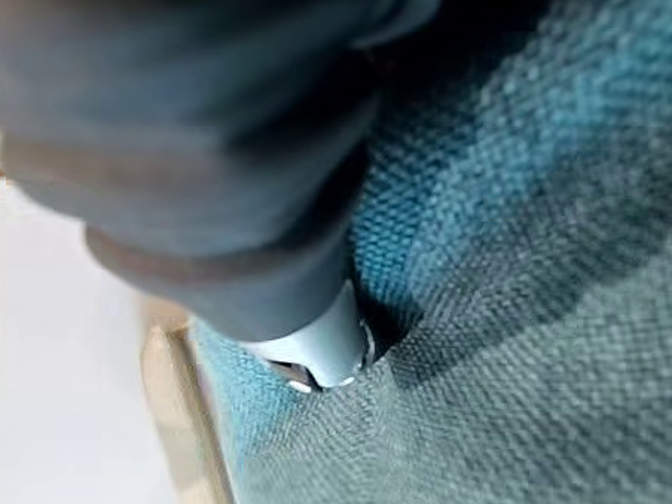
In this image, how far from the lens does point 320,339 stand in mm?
92

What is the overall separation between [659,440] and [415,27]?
72 mm

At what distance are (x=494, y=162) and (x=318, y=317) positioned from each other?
0.040 m

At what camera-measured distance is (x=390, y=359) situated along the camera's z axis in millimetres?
104

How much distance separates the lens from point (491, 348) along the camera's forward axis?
90 mm

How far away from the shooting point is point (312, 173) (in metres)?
0.064

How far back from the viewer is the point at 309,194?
0.066 metres

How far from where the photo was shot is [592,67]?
6.8cm

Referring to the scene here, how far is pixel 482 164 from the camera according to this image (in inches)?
2.99

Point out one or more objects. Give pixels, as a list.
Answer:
- blue cloth (626, 353)

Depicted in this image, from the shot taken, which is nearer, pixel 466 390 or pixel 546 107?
pixel 546 107

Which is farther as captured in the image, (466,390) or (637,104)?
(466,390)

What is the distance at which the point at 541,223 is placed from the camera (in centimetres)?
7.5

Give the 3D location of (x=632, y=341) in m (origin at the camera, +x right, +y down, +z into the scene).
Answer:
(0.050, 0.015, 0.075)

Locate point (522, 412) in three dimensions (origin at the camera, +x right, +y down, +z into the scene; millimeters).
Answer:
(36, 31, 86)
